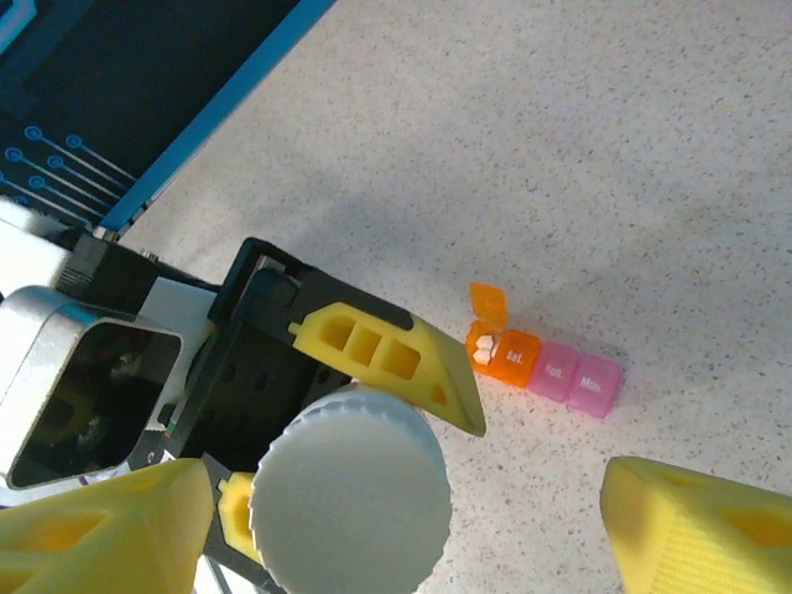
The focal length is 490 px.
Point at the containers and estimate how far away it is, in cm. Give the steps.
Pixel: (542, 365)
Edges: (473, 324), (621, 383)
Size in the image = sqrt((621 - 473)**2 + (383 - 324)**2) = 159 px
True size ~ 11.5 cm
Depth = focal length * true size / size in the image = 490 * 11.5 / 159 = 35.4 cm
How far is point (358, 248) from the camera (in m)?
0.48
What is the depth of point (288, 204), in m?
0.55
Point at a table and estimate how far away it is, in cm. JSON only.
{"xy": [644, 149], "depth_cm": 39.9}
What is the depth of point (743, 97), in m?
0.38
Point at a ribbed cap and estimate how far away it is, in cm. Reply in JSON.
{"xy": [350, 489], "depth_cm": 9.6}
